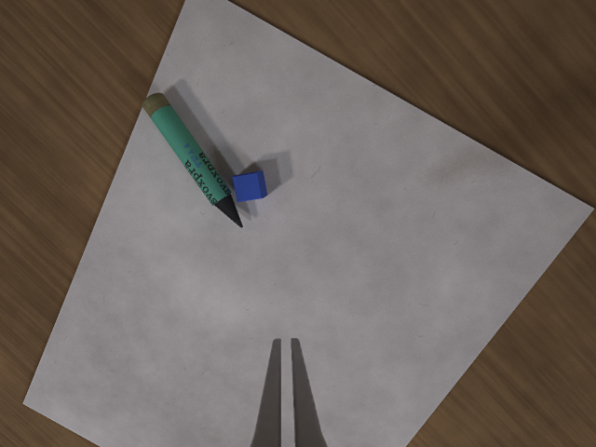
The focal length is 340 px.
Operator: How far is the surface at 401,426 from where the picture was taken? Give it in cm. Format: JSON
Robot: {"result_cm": 29.1}
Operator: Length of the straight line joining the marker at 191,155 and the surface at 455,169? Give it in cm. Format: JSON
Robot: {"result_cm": 19.0}
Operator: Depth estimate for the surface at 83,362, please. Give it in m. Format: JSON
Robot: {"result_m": 0.313}
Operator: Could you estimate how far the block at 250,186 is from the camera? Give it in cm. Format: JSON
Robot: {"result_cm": 24.3}
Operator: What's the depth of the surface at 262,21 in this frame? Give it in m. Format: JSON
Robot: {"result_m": 0.238}
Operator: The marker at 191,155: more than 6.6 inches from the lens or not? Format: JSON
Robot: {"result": true}
